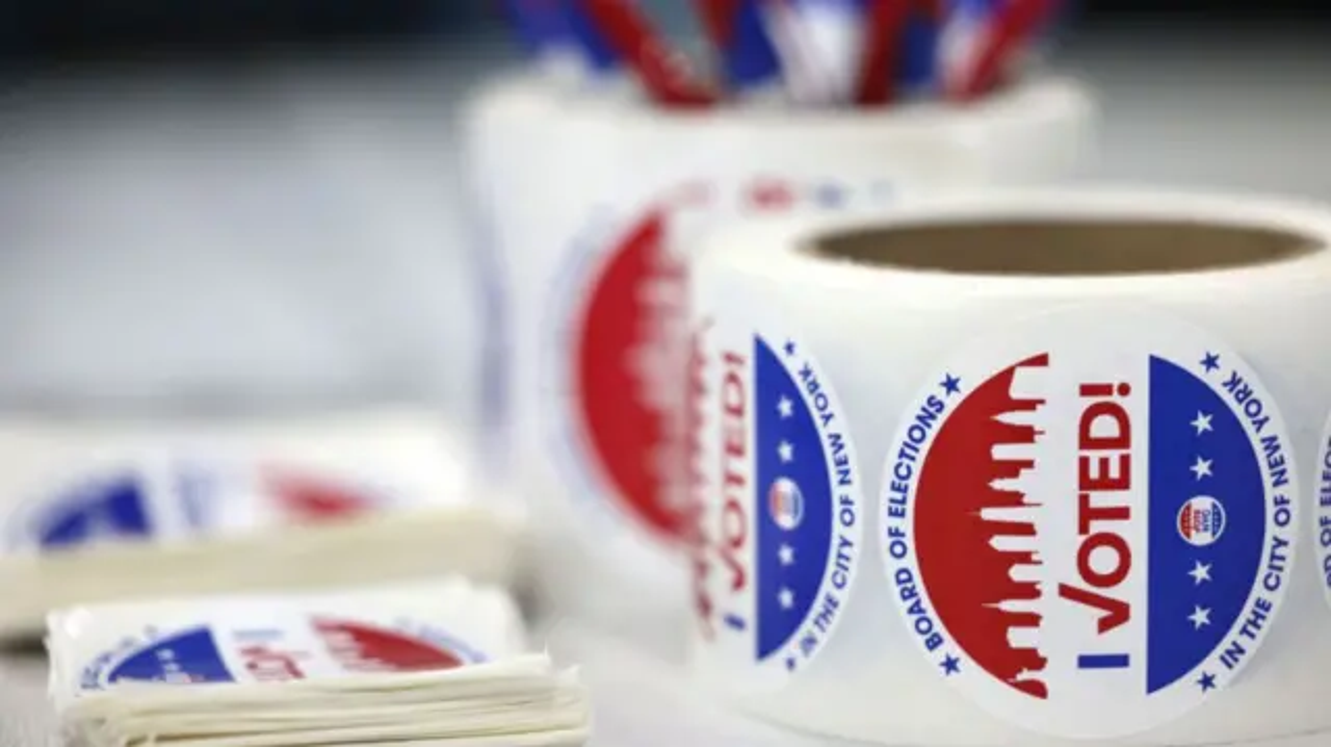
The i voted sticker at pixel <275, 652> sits 48 cm from the camera.
